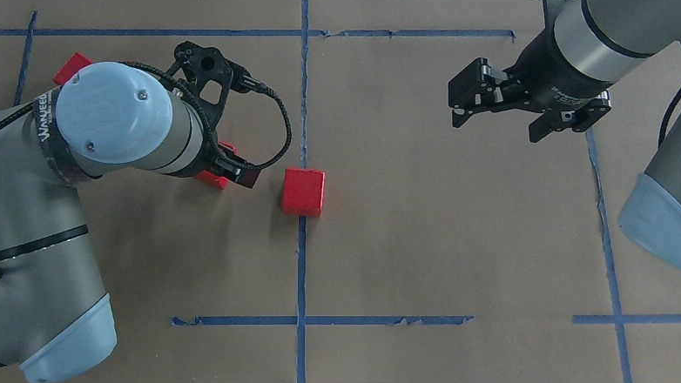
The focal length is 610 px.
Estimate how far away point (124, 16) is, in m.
0.904
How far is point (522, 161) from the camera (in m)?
0.829
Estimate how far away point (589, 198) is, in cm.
81.7
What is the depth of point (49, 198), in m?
0.485
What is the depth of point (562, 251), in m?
0.789
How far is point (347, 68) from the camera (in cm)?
88.3
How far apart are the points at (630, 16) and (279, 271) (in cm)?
51.4
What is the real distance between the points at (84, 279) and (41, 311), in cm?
3.8
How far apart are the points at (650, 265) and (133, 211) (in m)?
0.674
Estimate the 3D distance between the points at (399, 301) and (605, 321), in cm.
25.8
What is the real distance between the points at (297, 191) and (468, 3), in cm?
39.8
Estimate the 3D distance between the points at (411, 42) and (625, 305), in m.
0.444
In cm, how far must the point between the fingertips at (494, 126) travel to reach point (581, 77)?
15.9
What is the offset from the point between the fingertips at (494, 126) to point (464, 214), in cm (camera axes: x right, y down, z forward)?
-0.1, 12.0, 13.2
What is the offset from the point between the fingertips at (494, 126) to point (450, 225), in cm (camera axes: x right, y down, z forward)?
-2.0, 13.3, 12.7
